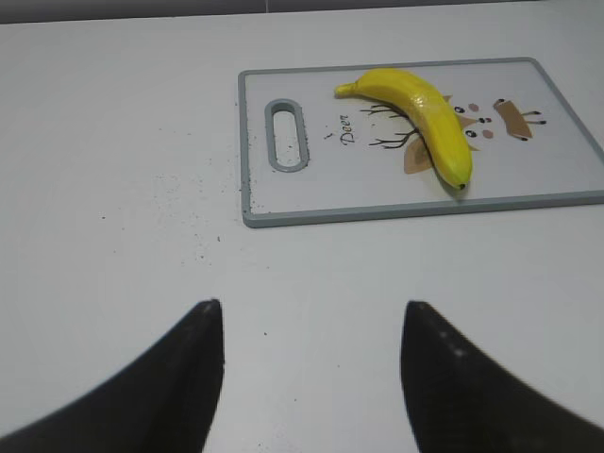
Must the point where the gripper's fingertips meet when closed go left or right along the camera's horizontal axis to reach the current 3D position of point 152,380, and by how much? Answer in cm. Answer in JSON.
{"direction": "left", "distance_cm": 2.8}

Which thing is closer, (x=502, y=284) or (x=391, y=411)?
(x=391, y=411)

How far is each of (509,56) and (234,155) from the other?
0.36 m

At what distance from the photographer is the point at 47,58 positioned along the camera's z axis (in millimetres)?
573

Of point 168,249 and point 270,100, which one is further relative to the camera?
point 270,100

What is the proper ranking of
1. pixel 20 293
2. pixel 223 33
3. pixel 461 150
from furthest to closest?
pixel 223 33
pixel 461 150
pixel 20 293

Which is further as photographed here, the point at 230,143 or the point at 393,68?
the point at 393,68

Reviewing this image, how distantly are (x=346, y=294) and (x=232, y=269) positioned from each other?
9.6cm

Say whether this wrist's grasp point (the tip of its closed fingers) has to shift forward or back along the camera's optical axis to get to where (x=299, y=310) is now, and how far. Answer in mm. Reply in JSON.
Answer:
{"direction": "forward", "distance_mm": 240}

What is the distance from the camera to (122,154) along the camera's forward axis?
46.8 cm

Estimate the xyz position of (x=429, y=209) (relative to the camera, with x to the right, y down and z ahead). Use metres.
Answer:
(0.113, -0.003, 0.416)

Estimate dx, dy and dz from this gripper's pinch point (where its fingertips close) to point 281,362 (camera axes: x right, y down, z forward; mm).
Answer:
(-18, 75, 215)

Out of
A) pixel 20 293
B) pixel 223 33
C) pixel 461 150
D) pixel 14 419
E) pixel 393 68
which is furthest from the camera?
pixel 223 33

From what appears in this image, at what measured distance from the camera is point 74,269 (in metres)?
0.39

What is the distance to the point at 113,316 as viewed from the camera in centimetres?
35.8

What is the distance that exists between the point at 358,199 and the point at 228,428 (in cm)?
21.7

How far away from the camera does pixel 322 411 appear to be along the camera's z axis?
1.031 ft

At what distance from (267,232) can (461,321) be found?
6.84 inches

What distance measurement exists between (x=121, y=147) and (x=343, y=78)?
254mm

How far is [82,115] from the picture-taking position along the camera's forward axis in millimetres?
506

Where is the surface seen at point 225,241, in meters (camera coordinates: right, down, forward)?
(-0.069, 0.024, 0.401)

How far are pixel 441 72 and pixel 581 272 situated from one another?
0.901 ft

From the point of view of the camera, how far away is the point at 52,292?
372 millimetres

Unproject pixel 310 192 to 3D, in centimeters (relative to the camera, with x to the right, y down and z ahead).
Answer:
(0.6, -1.9, 42.9)

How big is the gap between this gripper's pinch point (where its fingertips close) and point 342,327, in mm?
239

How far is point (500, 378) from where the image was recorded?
3.23 inches

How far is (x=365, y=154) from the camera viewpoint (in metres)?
0.46
